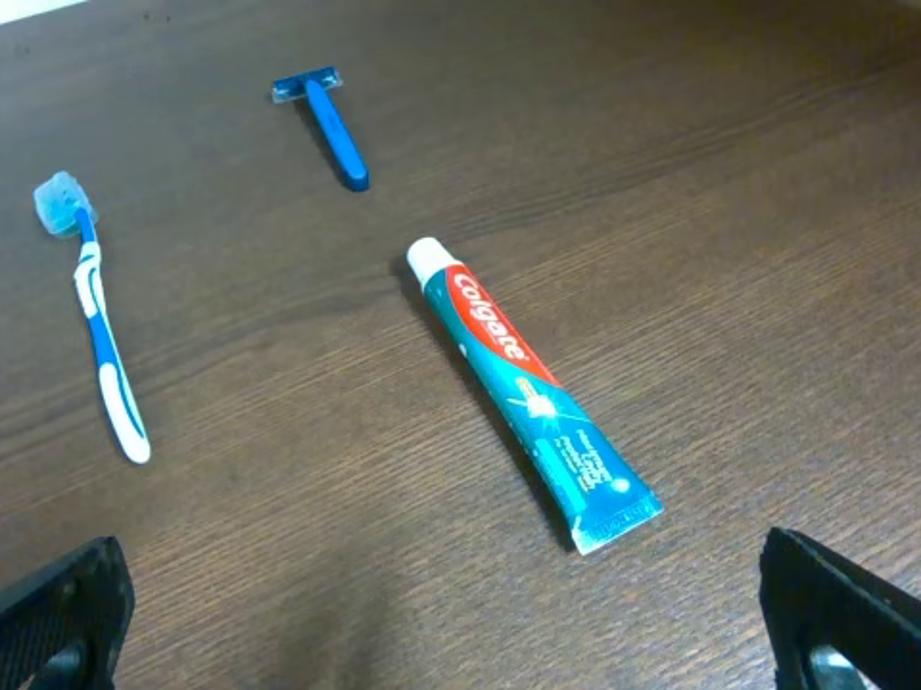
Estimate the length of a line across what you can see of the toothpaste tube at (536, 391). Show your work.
Actual size ~ 12.5 cm
Edge pixels: (456, 260), (623, 533)
Size in the image = sqrt((623 - 456)**2 + (533 - 260)**2) = 320 px
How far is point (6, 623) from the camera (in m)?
0.072
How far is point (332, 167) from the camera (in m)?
0.343
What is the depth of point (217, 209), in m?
0.327
